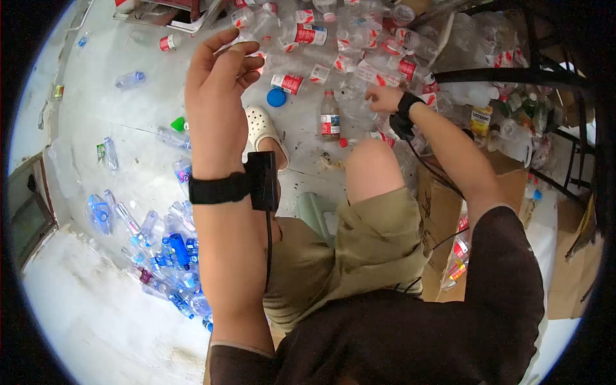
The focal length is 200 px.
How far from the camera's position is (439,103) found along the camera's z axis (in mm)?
484

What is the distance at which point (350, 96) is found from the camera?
0.58m

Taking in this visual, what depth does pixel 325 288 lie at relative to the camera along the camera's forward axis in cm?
36.1

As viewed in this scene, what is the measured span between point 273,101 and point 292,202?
0.38m

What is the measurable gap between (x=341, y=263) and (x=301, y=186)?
387 mm

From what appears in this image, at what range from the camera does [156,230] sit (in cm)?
71.5

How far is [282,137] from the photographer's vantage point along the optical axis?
0.66 metres

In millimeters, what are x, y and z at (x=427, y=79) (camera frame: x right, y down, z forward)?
(390, -358, 488)

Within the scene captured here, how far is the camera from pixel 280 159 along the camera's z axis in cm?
62.0

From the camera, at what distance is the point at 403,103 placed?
1.098 ft

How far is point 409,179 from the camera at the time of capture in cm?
74.6

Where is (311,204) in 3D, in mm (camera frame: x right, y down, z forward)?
(6, 59, 702)

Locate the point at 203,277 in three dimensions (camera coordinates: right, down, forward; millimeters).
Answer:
(-130, 109, 198)

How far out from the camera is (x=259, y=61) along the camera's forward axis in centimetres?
17.8
